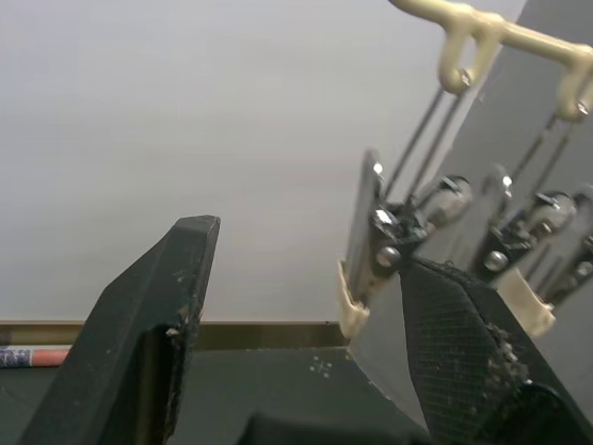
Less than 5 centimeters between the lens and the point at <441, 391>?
no
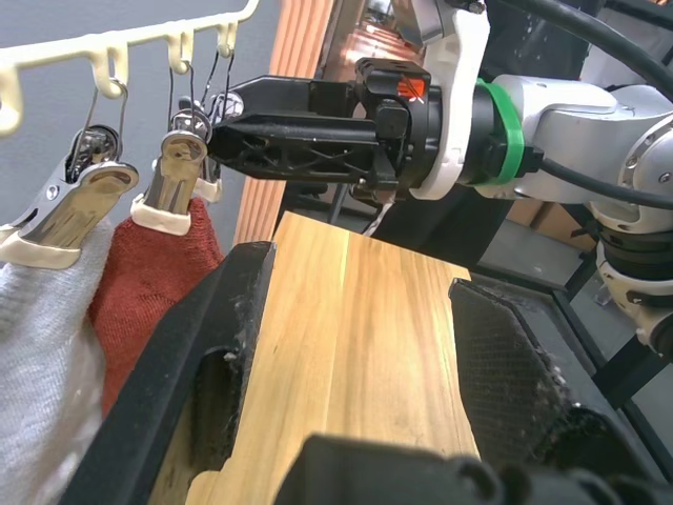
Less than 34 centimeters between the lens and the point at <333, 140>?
yes
